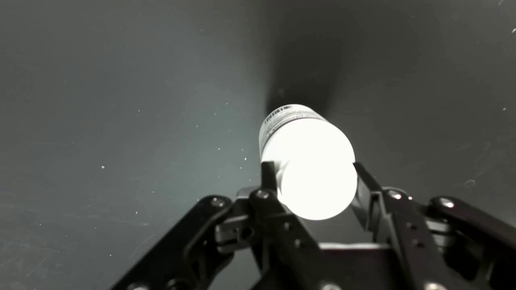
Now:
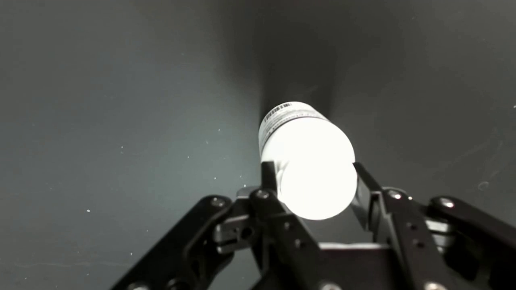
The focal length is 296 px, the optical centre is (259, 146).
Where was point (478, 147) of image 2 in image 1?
[467, 145]
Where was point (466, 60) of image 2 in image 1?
[460, 60]
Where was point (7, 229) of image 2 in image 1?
[29, 176]
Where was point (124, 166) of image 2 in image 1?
[139, 128]
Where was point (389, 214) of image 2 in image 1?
on the gripper
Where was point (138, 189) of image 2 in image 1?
[149, 152]
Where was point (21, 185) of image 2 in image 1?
[47, 137]
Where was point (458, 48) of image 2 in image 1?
[454, 49]
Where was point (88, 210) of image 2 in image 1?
[102, 166]
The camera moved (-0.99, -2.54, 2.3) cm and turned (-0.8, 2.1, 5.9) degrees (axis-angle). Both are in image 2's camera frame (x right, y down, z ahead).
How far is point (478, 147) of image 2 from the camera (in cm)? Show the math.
Same point in image 1: (467, 145)
Lens distortion: small
Without the rotation = (467, 145) rotated by (0.8, -2.1, -5.9) degrees = (450, 121)
Parallax in x = 450 - 478 = -28 px
Pixels from centre = 450 - 259 = 191 px
Depth = (focal length * move right - pixels from centre * move ahead) / parallax = (296 * (-0.99) - 191 * 2.3) / (-28) = (-293.04 - 439.3) / (-28) = -732.34 / (-28) = 26.2 cm
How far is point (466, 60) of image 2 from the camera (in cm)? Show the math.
Same point in image 1: (460, 60)
Lens distortion: small
Without the rotation = (460, 60) rotated by (0.8, -2.1, -5.9) degrees = (436, 38)
Parallax in x = 436 - 466 = -30 px
Pixels from centre = 436 - 259 = 177 px
Depth = (focal length * move right - pixels from centre * move ahead) / parallax = (296 * (-0.99) - 177 * 2.3) / (-30) = (-293.04 - 407.1) / (-30) = -700.14 / (-30) = 23.3 cm
